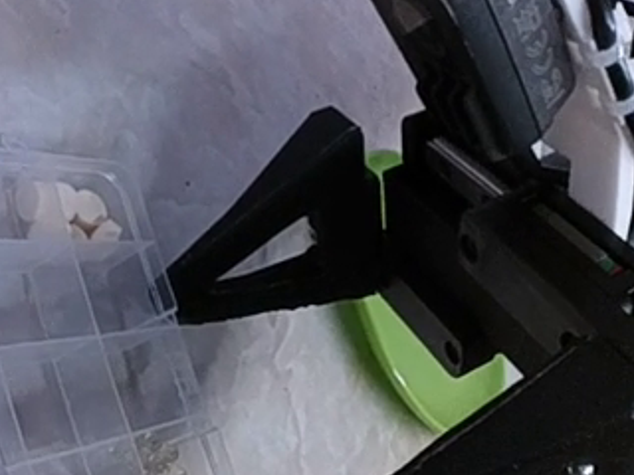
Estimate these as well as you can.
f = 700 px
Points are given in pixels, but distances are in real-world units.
1. Measure how far point x=486, y=198 and point x=302, y=26 are from each other. Reply in plain English.
Roughly 9.0 inches.
2. farther from camera: point x=623, y=424 or point x=212, y=190? Reply in plain English.
Looks like point x=212, y=190.
3. What is the range offset of point x=298, y=90 behind point x=234, y=462? Reply in plain English.
That's about 5.0 inches.
4. Is point x=486, y=198 more distant from the camera than 10 inches? Write 1 for yes and 0 for no.
0
5. Depth-wise, which is further back, point x=302, y=26 or point x=359, y=12? Reply in plain English.
Point x=359, y=12.
